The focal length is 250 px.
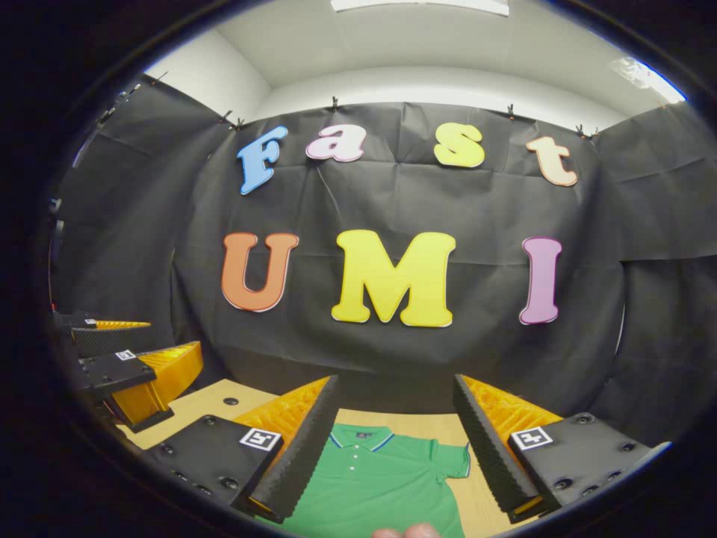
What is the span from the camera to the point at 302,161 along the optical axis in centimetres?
80.4

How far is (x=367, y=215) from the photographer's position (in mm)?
738

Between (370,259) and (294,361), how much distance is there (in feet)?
1.436

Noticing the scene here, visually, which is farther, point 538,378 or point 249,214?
point 249,214

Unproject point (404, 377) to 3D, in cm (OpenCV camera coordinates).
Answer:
(12.6, 36.7, 63.3)

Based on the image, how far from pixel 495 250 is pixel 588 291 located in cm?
42.5

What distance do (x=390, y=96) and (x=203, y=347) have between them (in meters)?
1.452

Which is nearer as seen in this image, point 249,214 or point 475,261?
point 475,261

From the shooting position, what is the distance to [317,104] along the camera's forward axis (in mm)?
852

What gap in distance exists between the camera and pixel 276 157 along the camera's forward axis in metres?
0.813

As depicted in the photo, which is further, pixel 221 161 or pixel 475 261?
pixel 221 161

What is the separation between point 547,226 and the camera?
2.012ft

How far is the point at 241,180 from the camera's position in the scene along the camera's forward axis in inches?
32.96

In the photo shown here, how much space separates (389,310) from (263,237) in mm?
504

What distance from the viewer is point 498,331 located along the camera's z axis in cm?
59.9

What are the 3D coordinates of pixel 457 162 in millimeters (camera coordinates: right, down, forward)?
(338, -440, 724)

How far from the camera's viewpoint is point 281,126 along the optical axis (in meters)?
0.839

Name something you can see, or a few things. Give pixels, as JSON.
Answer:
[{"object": "shirt", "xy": [380, 479]}]
